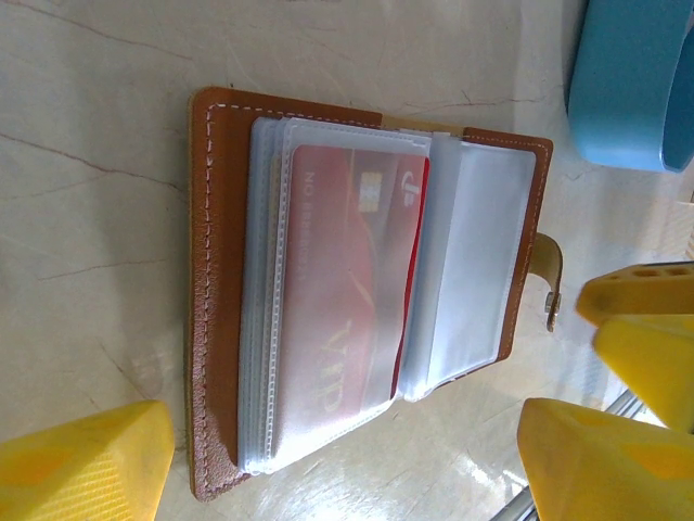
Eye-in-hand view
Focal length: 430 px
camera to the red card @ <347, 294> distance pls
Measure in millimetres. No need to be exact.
121
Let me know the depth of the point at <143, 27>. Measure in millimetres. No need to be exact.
82
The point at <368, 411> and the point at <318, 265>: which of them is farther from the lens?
point at <368, 411>
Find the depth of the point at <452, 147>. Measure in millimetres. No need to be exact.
137
